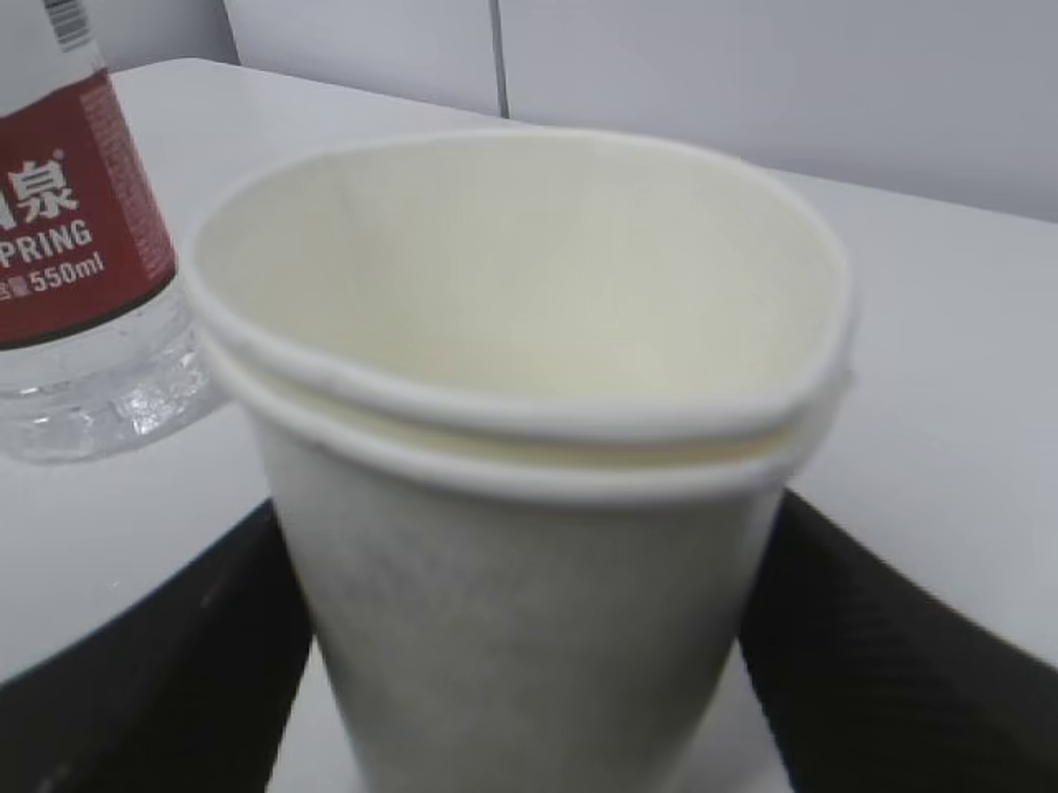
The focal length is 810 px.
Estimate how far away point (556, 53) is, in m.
0.422
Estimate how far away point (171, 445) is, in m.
0.223
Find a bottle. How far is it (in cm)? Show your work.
Location: (104, 375)
Edges: (109, 81), (109, 453)
Span in pixels = 453 − 81 = 372 px
Actual span ≈ 9.5 cm
Distance from the camera = focal length × actual span ÷ span in pixels = 810 × 9.5 ÷ 372 = 20.7 cm
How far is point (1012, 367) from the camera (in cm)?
21.6
